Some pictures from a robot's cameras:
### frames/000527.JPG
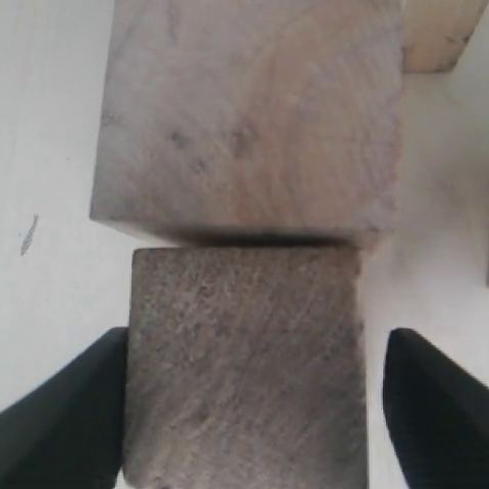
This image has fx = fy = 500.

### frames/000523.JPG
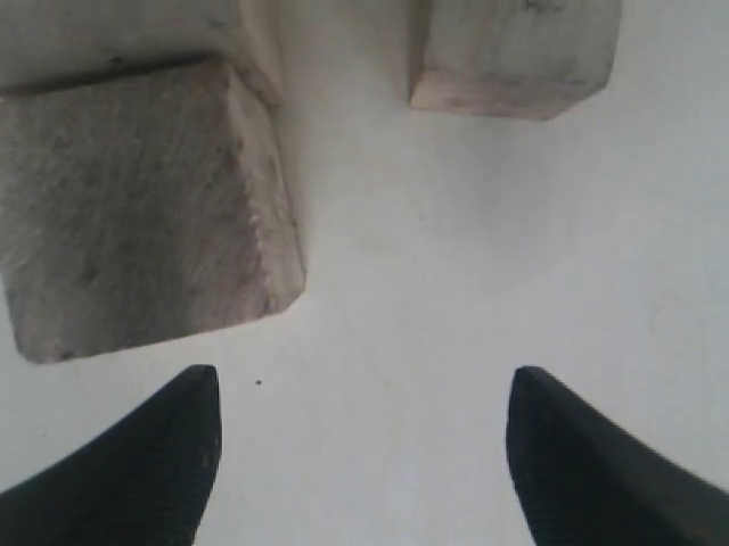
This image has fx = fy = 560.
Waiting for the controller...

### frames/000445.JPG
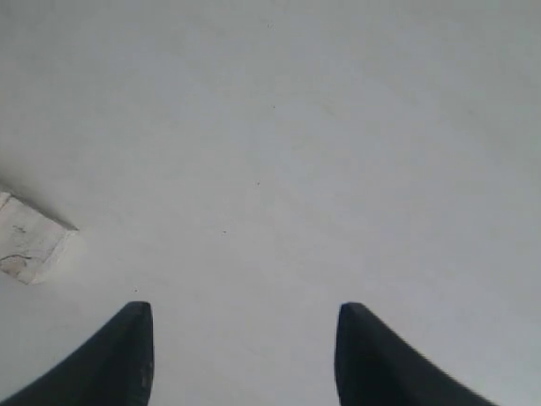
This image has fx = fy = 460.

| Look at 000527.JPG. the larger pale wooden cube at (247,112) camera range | 95 mm |
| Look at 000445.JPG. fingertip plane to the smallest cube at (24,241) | 152 mm |
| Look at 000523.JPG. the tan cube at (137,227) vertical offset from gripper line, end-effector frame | up 42 mm |
